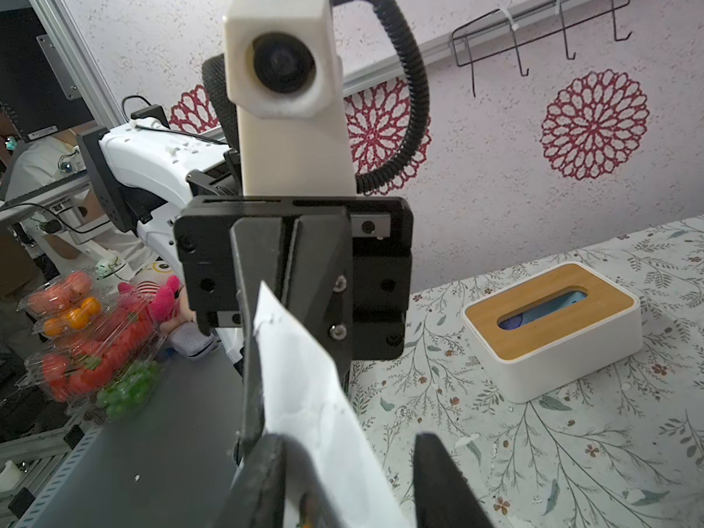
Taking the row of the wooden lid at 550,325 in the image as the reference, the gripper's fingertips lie below it.
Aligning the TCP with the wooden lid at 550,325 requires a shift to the right.
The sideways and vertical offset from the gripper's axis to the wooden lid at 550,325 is 9.3 inches right and 8.2 inches down.
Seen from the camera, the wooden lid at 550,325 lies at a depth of 18.3 inches.
